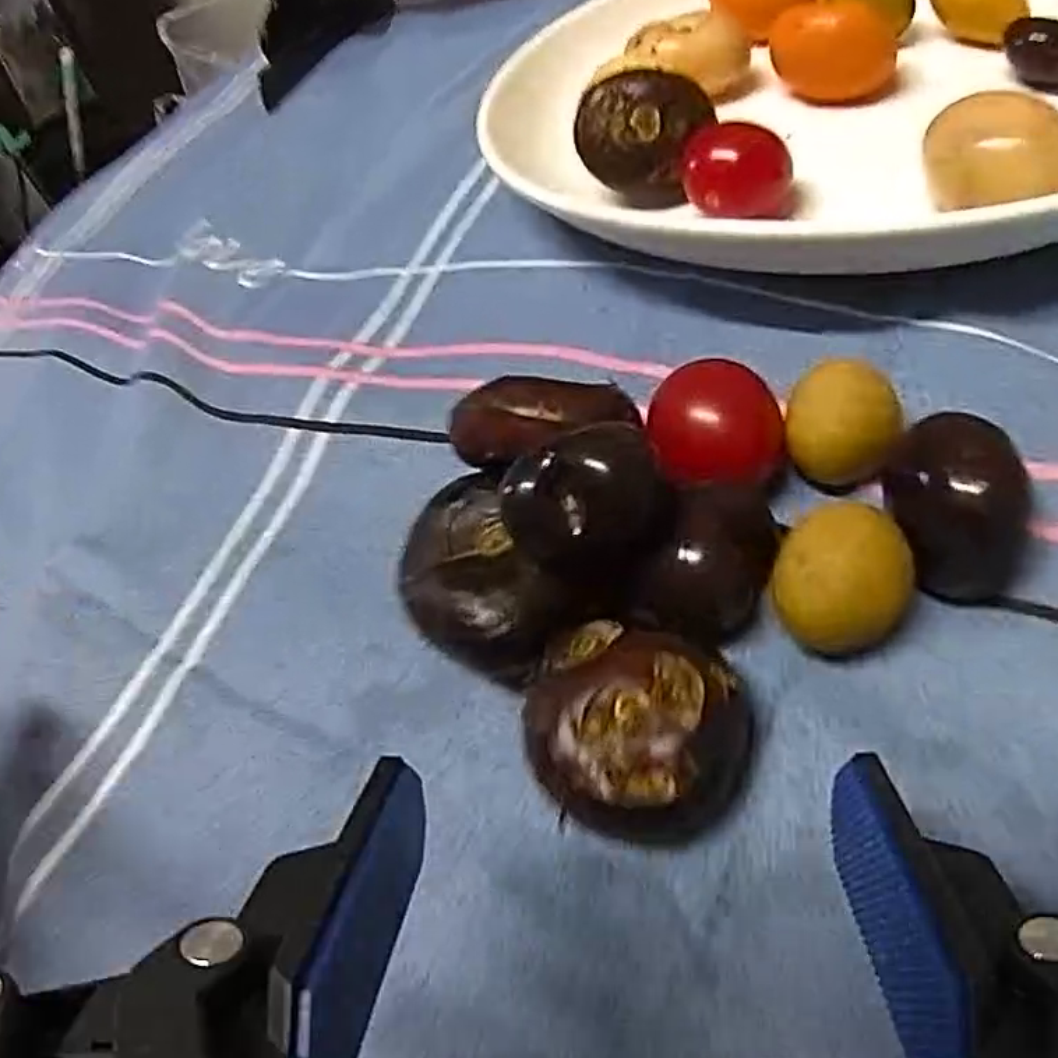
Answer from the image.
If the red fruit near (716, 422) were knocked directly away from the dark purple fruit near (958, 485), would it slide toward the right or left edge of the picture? Left
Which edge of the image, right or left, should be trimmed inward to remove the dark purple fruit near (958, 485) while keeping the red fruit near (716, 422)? Right
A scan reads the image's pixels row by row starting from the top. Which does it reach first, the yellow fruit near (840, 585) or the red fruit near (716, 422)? The red fruit
